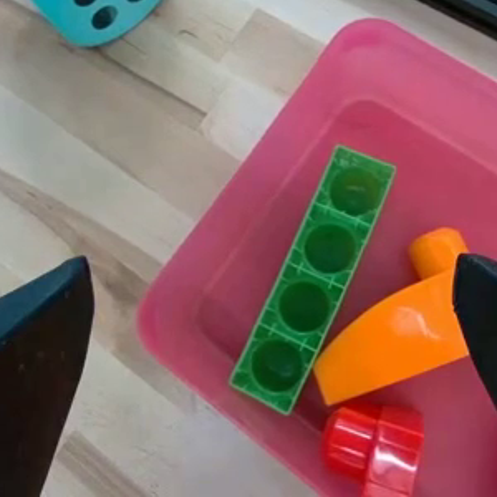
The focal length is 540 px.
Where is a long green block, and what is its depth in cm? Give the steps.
Location: (313, 274)
Edges: (259, 399), (369, 158)
Span in the image = √((369 − 259)² + (399 − 158)²) = 265 px
Real span ≈ 12.5 cm
Distance = focal length × real span ÷ span in the image = 540 × 12.5 ÷ 265 = 25.5 cm
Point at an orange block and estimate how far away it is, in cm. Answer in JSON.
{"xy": [396, 340], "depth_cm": 24.5}
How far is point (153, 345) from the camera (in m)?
0.297
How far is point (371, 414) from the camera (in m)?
0.232
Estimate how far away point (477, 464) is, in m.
0.261
